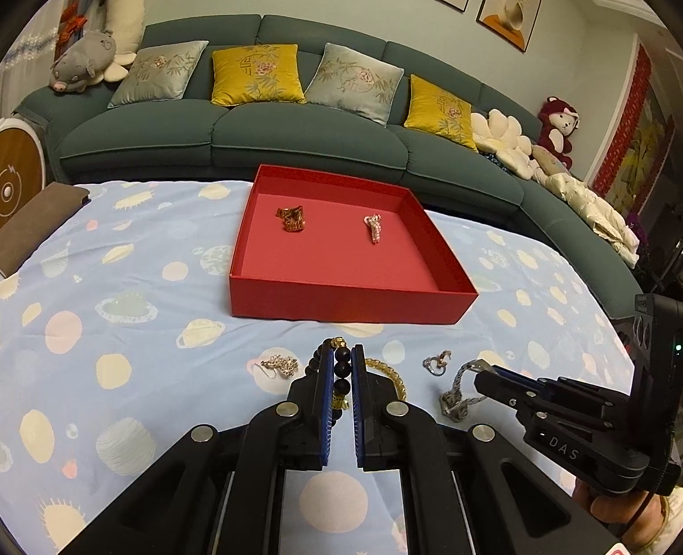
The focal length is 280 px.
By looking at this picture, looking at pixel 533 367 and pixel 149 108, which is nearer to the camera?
pixel 533 367

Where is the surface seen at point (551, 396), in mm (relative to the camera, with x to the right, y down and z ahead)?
(153, 85, 145)

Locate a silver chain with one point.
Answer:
(453, 406)

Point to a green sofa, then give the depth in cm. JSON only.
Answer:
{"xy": [299, 134], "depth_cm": 83.9}

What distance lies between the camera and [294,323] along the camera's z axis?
0.249m

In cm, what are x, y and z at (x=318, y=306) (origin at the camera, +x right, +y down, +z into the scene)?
(-2.0, 2.5, 24.0)

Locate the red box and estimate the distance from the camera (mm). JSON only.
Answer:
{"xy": [343, 299], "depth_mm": 238}

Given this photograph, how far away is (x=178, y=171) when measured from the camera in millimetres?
818

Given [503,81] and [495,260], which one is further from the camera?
[503,81]

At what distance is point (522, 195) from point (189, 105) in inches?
61.54

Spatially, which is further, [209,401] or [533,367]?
[533,367]

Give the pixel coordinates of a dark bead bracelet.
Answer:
(342, 367)

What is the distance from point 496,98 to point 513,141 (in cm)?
37.0

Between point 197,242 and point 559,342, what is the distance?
1.737ft

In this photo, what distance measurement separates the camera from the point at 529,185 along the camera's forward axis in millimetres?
1211

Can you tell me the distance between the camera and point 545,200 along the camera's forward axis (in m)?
1.087

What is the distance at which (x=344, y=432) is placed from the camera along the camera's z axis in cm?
18.5

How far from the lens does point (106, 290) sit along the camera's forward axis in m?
0.207

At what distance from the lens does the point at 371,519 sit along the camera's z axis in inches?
5.33

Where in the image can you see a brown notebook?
(30, 224)

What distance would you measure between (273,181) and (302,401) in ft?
1.213

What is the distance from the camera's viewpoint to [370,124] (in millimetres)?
1026
